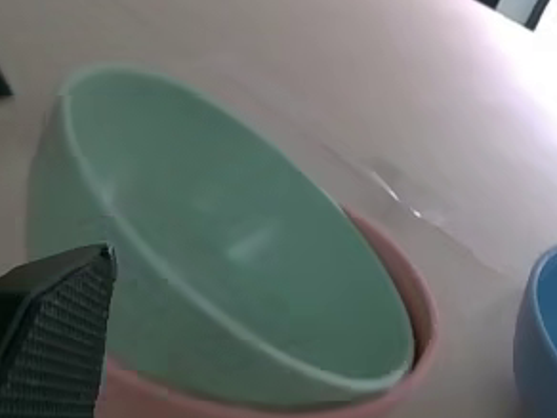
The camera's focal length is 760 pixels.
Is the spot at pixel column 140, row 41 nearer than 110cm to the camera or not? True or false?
True
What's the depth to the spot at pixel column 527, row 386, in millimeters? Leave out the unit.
275
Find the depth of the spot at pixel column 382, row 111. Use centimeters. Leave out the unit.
47.5
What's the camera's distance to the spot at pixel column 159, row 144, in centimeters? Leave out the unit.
25.6
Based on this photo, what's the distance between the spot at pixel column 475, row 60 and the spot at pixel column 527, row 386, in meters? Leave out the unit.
0.391
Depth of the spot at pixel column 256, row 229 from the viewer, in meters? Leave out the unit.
0.276
